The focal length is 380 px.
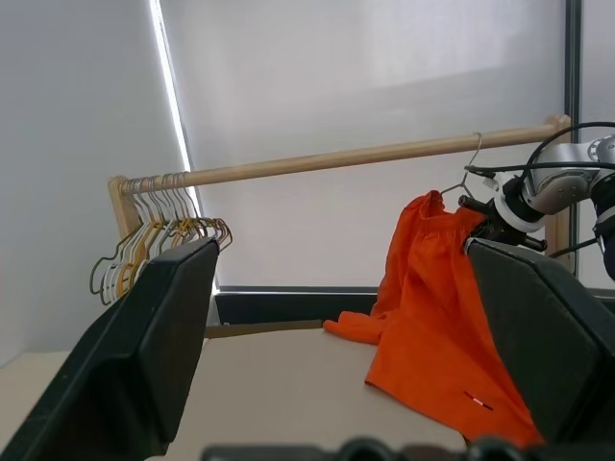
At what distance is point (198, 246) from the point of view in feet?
0.31

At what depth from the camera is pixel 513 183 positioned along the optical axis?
440 millimetres

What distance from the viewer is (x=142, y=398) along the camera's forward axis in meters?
0.07

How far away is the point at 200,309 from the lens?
0.292 ft

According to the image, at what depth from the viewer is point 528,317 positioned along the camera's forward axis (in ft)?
0.26

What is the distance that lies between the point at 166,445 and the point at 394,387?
484 millimetres

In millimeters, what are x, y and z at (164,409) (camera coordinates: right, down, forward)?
(-26, 33, 70)

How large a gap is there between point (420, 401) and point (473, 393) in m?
0.07

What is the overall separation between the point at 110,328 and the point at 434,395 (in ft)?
1.63

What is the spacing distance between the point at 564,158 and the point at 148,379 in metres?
0.45

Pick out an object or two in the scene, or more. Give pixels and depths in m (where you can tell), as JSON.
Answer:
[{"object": "thin wire hanger", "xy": [462, 182]}, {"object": "hanging shorts", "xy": [431, 298], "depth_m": 0.572}]

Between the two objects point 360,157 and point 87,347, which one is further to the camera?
point 360,157

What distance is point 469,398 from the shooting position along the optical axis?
1.536 feet

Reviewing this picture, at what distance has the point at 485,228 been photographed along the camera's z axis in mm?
489

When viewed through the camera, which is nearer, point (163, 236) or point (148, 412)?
point (148, 412)

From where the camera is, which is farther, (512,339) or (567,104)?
(567,104)

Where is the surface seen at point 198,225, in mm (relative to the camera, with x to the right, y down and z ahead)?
(-234, -10, 825)

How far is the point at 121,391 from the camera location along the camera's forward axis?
6.4 centimetres
